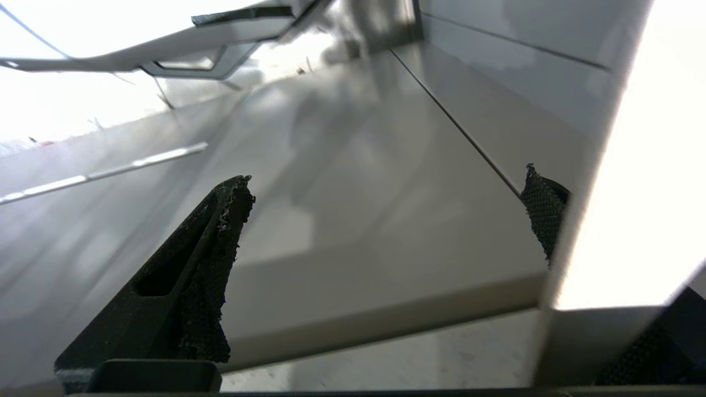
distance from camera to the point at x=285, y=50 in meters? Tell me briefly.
The camera is 0.731 m from the point at x=285, y=50.
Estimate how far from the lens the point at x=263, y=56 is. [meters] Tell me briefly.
Around 0.731 m.
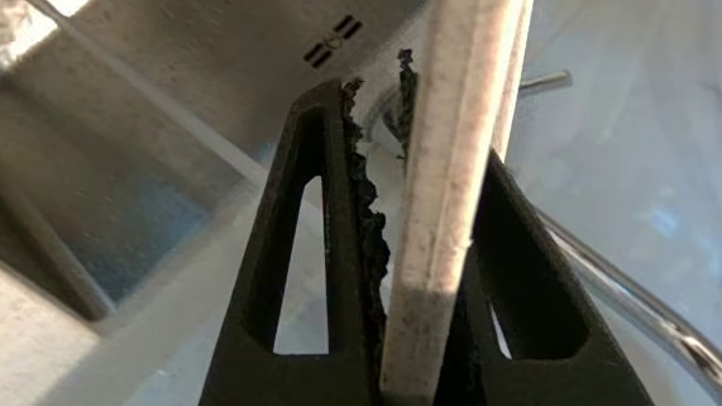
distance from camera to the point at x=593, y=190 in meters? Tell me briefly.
The camera is 0.631 m from the point at x=593, y=190.
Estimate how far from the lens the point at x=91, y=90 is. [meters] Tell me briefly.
Around 0.571 m.
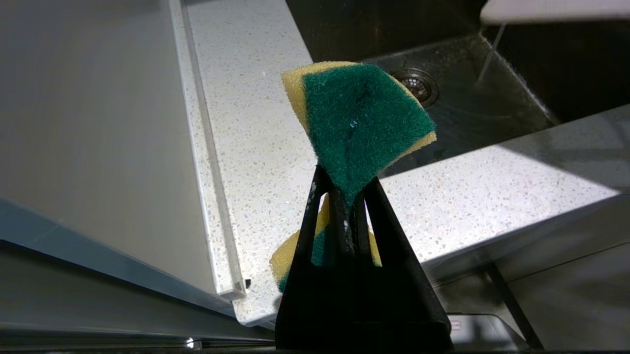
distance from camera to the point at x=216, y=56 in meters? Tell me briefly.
The camera is 0.456 m from the point at x=216, y=56.
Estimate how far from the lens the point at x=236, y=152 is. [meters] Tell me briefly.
Around 0.378 m.
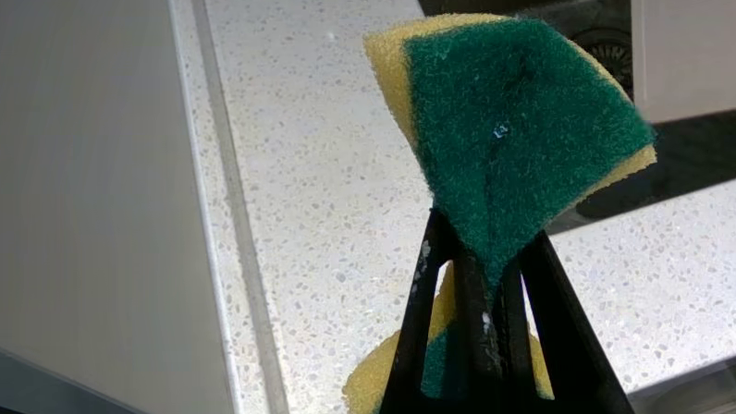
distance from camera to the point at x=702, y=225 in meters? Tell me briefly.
The camera is 0.332 m from the point at x=702, y=225.
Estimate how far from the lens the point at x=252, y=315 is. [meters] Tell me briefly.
Around 0.333 m.
